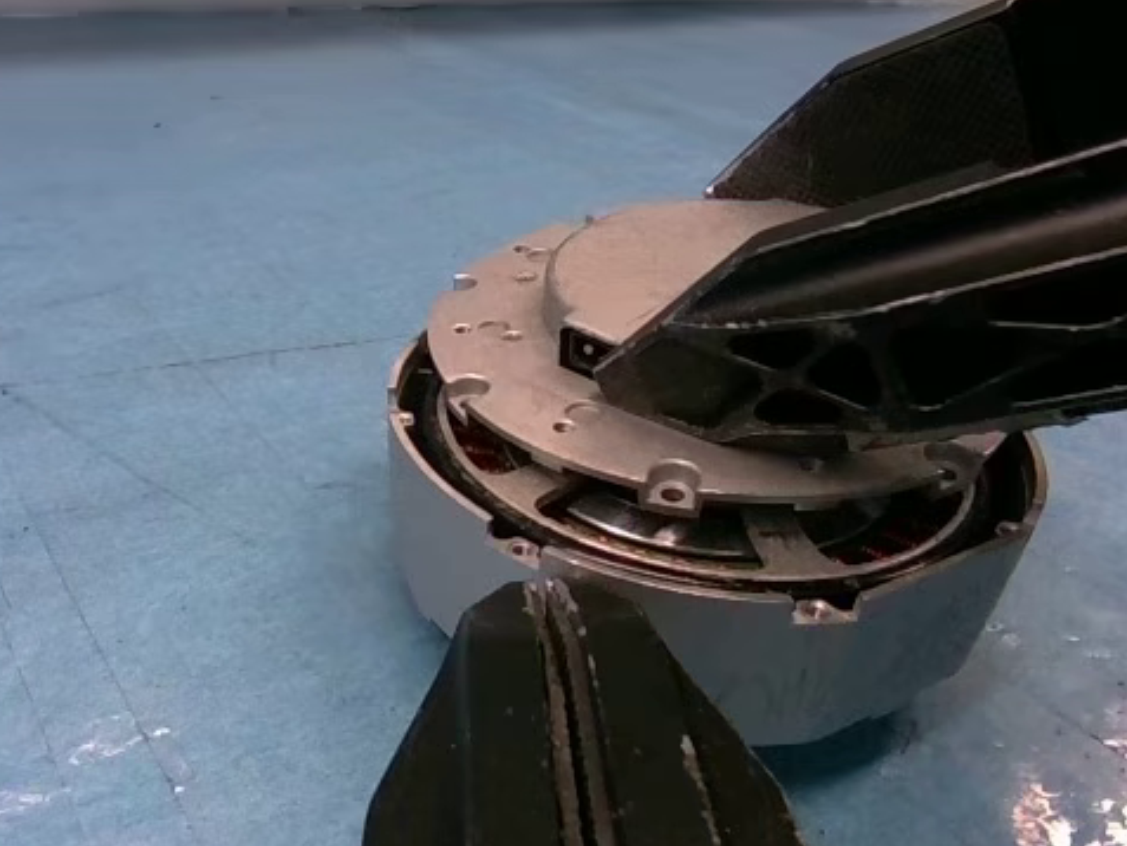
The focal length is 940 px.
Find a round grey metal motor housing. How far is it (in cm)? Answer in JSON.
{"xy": [821, 587], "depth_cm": 10.6}
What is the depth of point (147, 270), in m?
0.236
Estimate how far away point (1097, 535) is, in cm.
17.7
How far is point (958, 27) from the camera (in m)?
0.129
